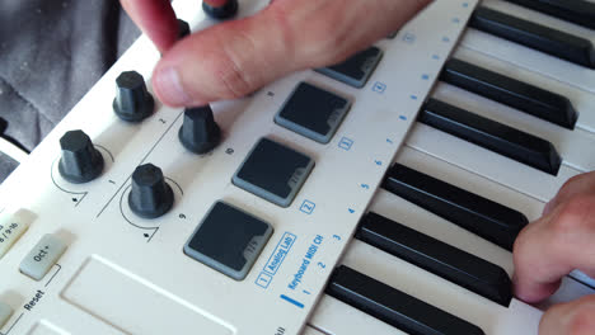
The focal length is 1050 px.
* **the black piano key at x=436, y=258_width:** 1.0 cm.
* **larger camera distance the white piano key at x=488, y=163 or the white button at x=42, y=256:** The white piano key.
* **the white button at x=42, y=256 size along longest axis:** 1.4 cm.
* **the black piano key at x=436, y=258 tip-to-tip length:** 5.4 cm.
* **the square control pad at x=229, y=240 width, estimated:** 2.5 cm.
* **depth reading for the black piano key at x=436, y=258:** 34.0 cm.
